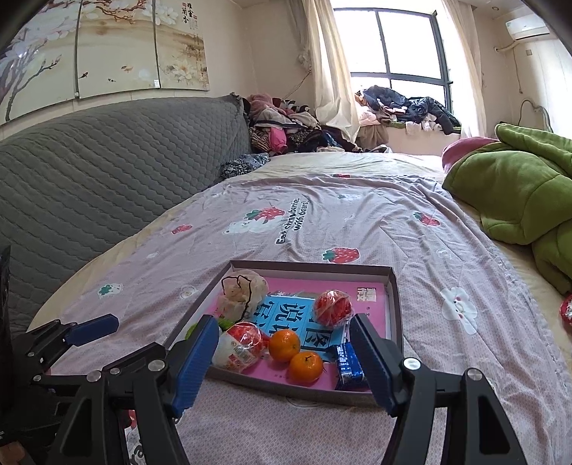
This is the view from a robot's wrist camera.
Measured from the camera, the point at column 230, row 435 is 16.6 cm away.
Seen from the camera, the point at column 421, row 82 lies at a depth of 237.1 cm.
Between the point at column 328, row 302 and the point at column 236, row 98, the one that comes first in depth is the point at column 328, row 302.
